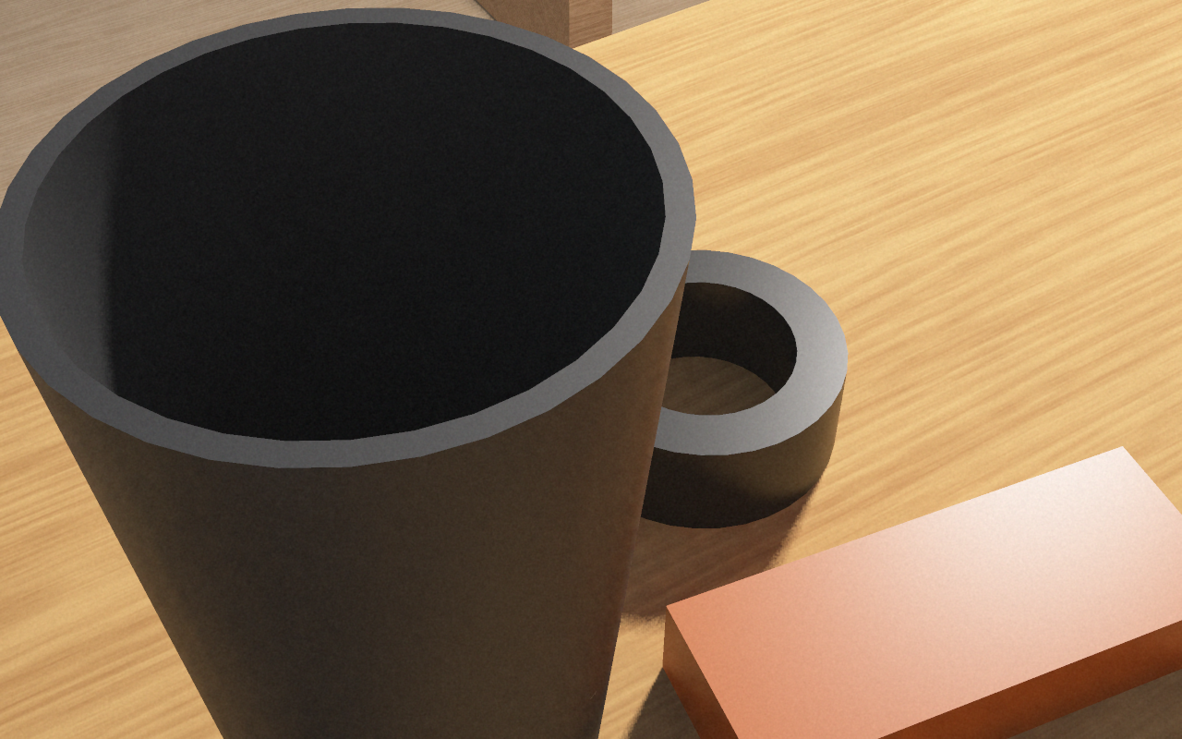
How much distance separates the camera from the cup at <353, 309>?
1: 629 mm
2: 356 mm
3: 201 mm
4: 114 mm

3

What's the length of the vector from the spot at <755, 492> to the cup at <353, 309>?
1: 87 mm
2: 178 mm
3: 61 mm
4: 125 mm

1

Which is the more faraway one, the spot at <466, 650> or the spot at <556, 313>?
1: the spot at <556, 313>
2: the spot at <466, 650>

1

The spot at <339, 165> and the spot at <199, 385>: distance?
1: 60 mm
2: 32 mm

2

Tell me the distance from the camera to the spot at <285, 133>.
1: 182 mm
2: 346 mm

1

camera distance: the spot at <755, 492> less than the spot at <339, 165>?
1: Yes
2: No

2

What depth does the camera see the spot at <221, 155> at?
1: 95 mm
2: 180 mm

2

